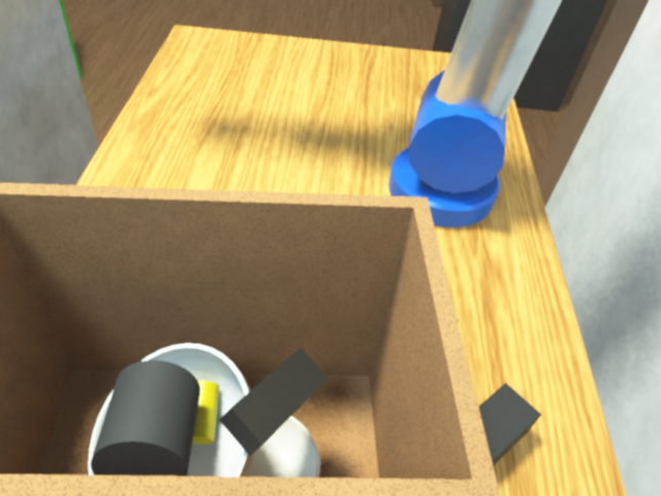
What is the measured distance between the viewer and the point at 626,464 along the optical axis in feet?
2.74

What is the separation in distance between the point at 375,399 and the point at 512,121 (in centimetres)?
55.3

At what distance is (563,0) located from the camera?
215.8 centimetres

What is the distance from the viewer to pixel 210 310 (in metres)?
0.44

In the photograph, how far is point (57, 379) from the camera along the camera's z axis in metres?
0.47

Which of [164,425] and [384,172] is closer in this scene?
[164,425]

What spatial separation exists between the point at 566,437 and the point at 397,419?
7.91 inches

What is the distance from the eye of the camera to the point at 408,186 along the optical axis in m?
0.68

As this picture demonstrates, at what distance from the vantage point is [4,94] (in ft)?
2.81

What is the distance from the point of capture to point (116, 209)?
35.8 cm

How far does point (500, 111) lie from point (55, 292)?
472 millimetres

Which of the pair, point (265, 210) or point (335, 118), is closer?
point (265, 210)

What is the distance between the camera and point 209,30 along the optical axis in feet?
3.25

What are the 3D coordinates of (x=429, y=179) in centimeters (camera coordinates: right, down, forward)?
(11.5, -8.0, 64.7)

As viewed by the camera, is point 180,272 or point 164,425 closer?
point 164,425

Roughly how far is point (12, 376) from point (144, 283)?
0.369ft

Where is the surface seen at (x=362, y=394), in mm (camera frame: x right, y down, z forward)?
(29, 136, 512)
